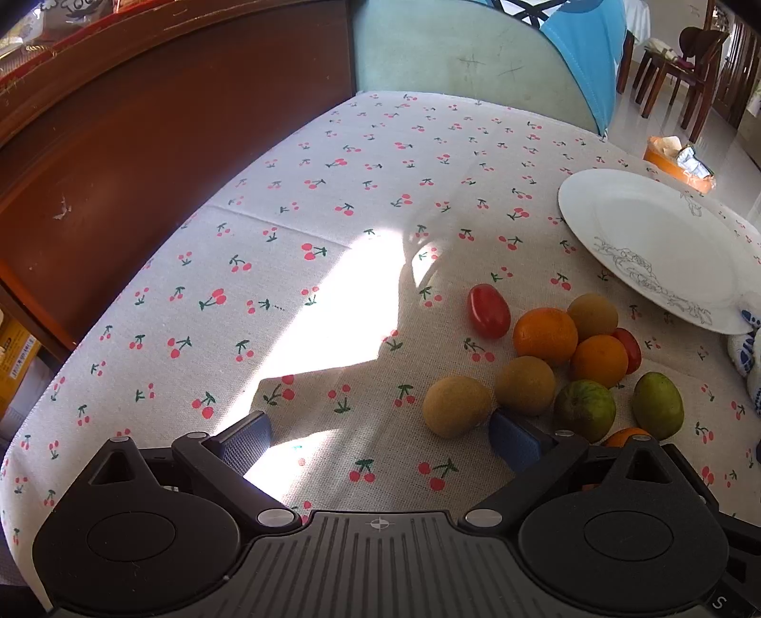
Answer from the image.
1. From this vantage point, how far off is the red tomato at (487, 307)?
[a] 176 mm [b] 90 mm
[a]
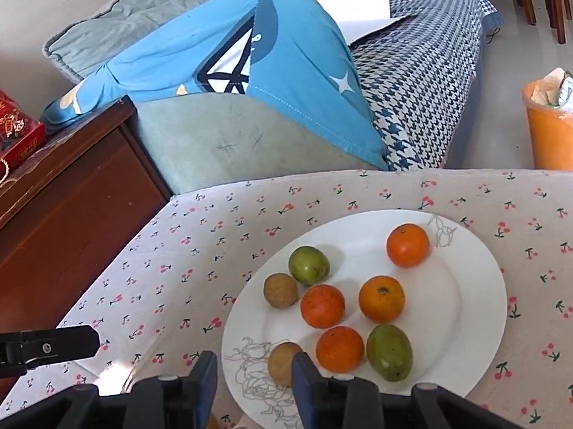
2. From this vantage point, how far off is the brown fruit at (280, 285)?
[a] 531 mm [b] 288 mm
[b]
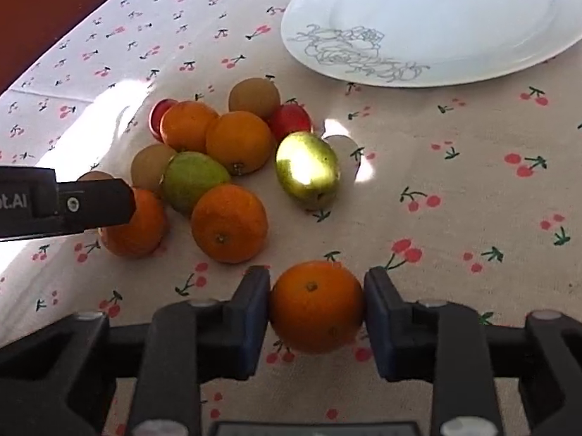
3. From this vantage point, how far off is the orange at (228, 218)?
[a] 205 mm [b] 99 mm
[a]
